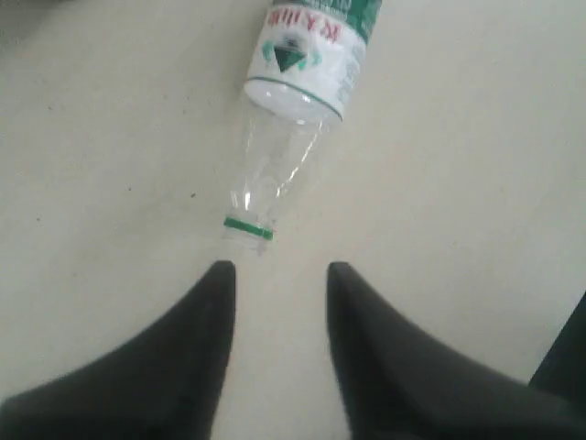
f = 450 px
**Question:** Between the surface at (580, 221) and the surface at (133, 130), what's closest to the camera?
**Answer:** The surface at (133, 130)

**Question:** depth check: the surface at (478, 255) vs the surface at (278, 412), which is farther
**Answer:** The surface at (478, 255)

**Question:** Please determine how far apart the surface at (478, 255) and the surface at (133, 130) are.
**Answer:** 10.8 inches

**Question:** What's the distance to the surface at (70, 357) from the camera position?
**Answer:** 10.7 inches

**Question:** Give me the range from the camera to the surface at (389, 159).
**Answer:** 13.5 inches

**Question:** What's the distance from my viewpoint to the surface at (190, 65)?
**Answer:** 12.1 inches

